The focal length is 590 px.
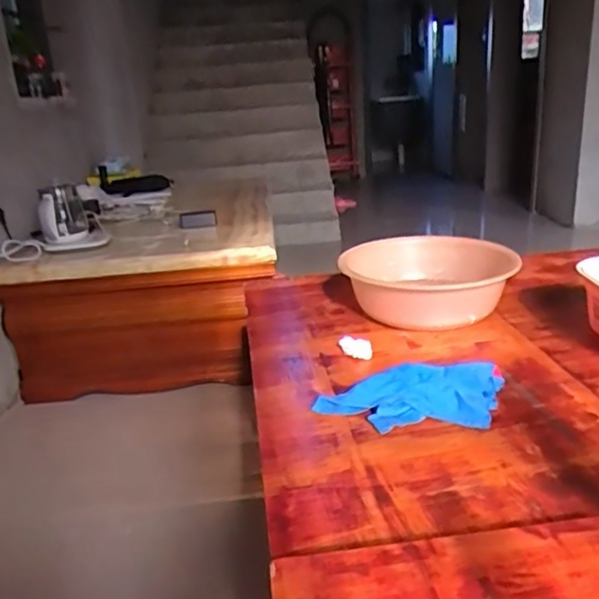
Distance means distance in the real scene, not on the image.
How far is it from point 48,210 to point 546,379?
63.19 inches

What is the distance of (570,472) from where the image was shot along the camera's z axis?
666mm

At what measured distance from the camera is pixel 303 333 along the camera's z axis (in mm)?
1085

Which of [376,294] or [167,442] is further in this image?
[167,442]

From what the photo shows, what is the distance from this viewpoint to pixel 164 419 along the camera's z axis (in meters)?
1.985

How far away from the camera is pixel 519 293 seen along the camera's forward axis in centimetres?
123.8

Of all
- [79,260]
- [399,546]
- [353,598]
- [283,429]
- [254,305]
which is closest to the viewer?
[353,598]

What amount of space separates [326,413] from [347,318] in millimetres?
348

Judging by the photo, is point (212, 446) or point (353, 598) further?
point (212, 446)

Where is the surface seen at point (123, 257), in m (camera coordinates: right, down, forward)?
(-0.552, -0.133, 1.849)

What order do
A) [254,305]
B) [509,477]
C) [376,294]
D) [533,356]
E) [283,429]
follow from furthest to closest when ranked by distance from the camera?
[254,305]
[376,294]
[533,356]
[283,429]
[509,477]

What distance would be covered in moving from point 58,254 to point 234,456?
0.881 m

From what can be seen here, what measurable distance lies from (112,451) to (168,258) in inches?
27.14

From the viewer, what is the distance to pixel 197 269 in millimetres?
1823

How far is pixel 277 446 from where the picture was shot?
750 mm

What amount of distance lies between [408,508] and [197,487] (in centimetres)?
147.4

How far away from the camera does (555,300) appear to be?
1.246 m

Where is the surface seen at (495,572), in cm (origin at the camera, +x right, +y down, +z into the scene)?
(17.2, 24.0, 51.8)

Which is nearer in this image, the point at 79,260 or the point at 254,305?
the point at 254,305

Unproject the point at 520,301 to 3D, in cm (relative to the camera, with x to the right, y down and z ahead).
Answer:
(45.1, 0.4, 120.3)

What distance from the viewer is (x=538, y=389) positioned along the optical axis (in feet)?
2.786

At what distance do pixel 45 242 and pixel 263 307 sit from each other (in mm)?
1106

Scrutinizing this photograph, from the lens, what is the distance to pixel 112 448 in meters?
1.975
